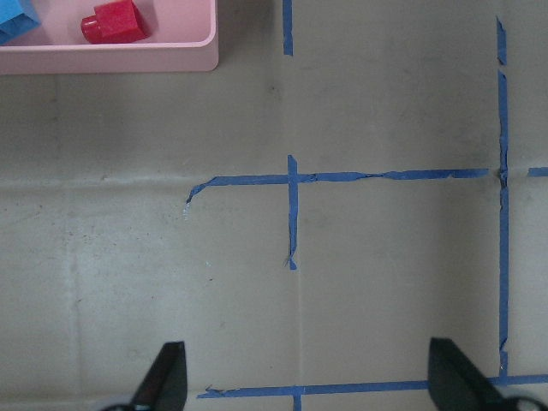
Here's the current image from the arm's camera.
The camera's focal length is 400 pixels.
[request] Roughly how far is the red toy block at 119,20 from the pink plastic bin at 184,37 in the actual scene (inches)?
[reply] 2.6
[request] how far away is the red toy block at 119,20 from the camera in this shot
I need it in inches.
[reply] 15.6
